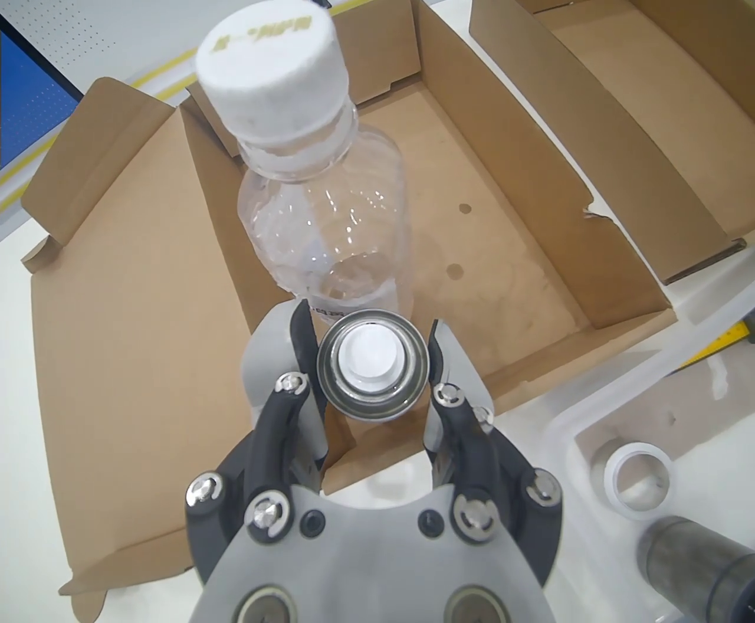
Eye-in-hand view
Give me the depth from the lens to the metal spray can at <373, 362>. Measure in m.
The metal spray can at <373, 362> sits about 0.106 meters away.
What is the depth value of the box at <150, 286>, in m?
0.206 meters.
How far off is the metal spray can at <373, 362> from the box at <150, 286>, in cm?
I get 19.9 centimeters.
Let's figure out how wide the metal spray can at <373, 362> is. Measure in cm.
roughly 4.3 centimeters
